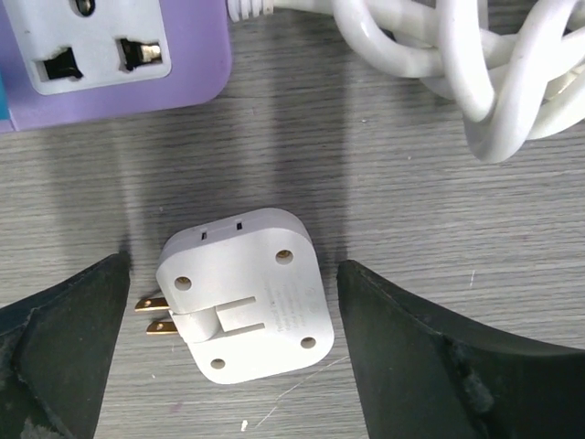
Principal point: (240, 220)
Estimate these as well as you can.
**pos of the white plug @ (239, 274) relative to cam, x right, y down, z forward, in m**
(0.000, 0.019, 0.136)

